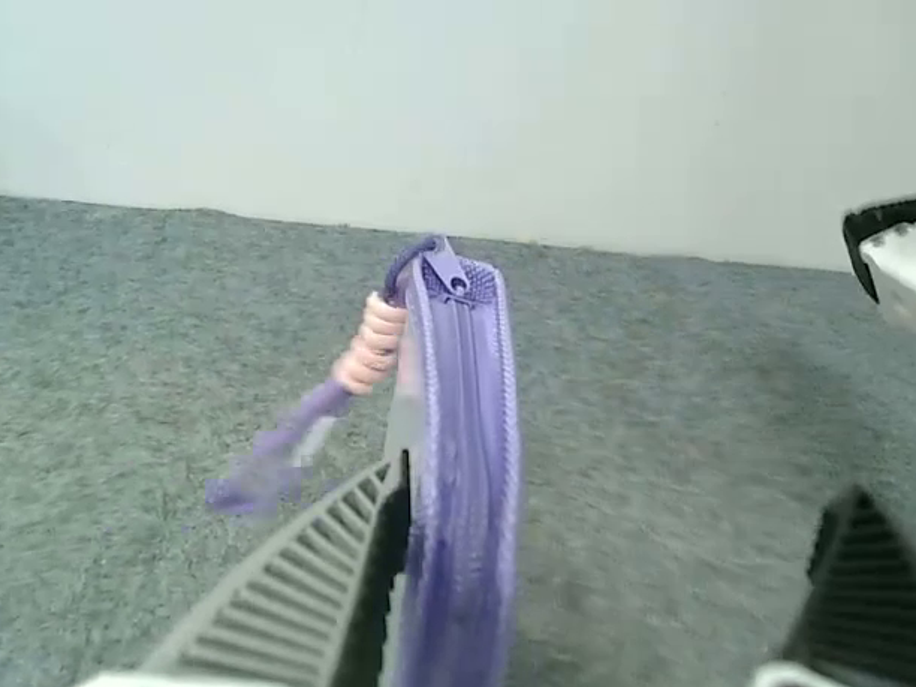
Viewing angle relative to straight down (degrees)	49
